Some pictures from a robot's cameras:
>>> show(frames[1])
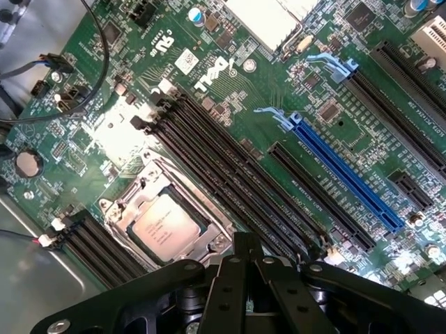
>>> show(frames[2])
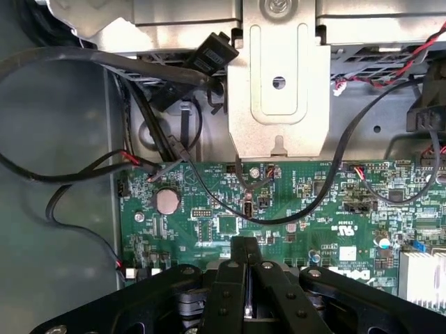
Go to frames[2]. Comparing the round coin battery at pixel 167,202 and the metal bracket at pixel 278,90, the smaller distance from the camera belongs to the metal bracket.
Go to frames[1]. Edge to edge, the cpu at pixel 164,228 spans 3.9 centimetres.
